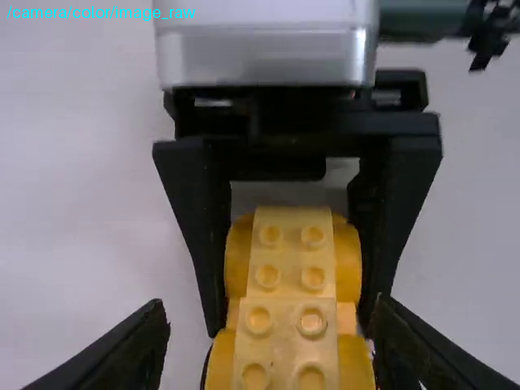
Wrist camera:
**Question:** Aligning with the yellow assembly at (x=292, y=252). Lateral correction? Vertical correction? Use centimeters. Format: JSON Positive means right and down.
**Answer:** {"right_cm": 0.9, "down_cm": 0.0}

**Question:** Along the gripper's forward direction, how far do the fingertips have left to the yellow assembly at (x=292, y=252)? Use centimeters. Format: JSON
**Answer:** {"result_cm": 3.0}

